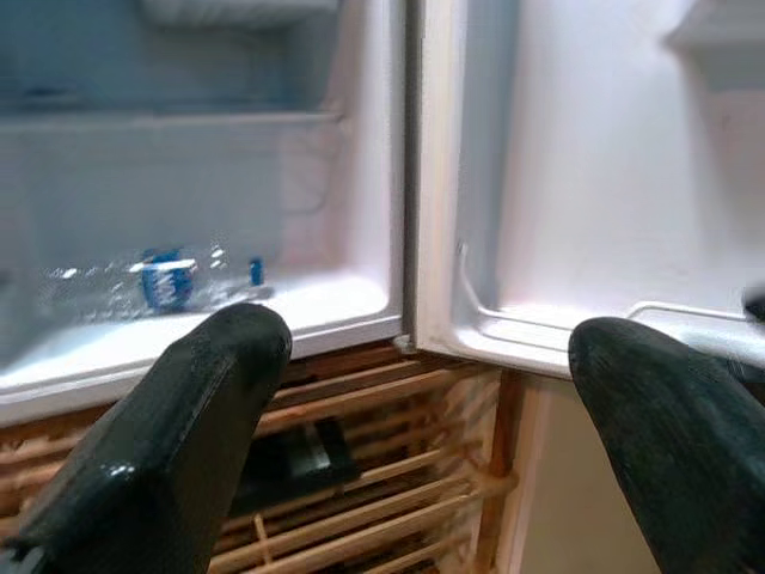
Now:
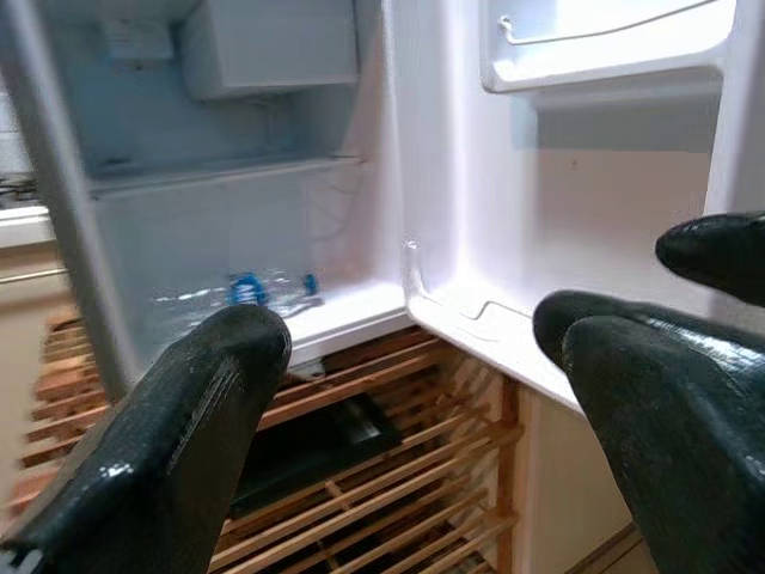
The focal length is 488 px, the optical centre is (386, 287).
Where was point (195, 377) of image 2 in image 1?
on the gripper
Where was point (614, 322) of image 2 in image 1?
on the gripper
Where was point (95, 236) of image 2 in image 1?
out of view
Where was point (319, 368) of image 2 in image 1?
hidden
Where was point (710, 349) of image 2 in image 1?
on the gripper
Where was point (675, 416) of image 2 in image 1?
on the gripper
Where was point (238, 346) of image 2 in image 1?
on the gripper
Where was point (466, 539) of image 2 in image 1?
out of view
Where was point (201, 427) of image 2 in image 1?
on the gripper
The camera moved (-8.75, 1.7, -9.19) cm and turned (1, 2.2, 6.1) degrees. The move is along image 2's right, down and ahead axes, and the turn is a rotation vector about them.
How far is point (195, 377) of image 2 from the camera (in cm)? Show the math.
In image 1: it moves with the camera, so can't triangulate
Estimated depth ≈ 6.8 cm
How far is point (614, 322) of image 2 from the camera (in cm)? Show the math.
In image 1: it moves with the camera, so can't triangulate
Estimated depth ≈ 8.3 cm
